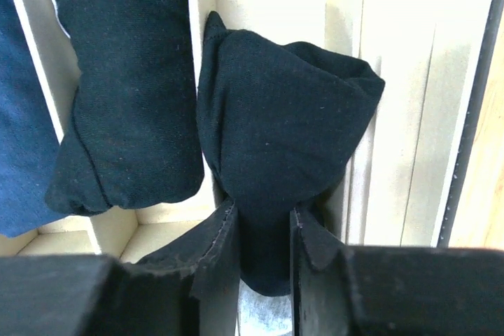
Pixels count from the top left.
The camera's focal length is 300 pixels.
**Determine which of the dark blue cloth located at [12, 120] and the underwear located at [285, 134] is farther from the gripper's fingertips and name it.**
The dark blue cloth

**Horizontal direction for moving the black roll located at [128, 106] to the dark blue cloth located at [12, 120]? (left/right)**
Left

